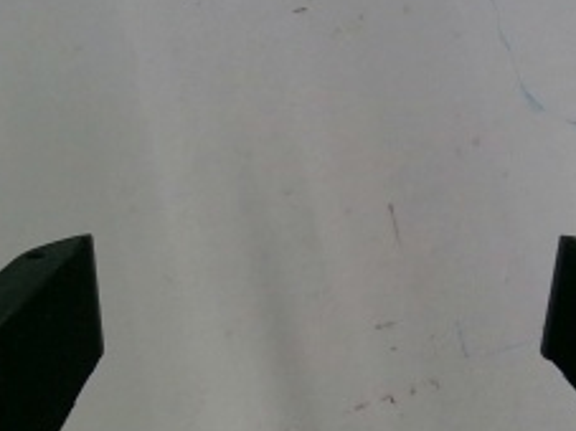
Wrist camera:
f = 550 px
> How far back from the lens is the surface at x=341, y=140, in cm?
21.6
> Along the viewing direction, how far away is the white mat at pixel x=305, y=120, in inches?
8.5
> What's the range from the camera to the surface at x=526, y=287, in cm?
21.6
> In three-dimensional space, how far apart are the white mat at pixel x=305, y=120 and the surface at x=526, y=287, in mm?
108
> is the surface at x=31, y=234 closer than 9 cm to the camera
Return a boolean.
false
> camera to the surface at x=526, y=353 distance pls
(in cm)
21.4
